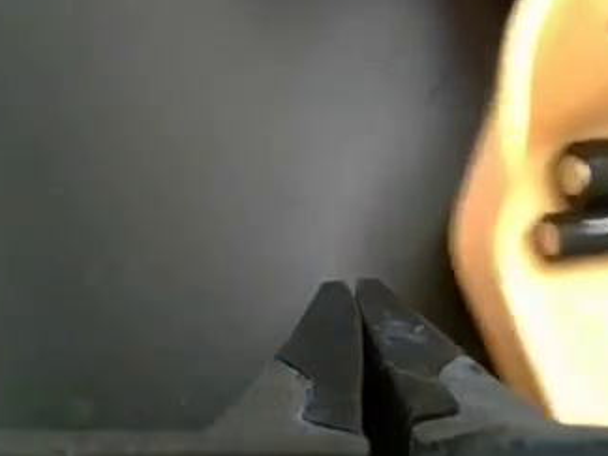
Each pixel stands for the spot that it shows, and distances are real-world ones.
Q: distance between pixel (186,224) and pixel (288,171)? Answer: 0.026 m
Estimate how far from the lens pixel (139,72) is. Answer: 0.147 m
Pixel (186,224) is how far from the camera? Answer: 0.134 m
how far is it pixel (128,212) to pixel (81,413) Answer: 0.043 m
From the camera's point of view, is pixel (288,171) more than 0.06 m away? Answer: yep
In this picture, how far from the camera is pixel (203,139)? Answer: 0.142 m
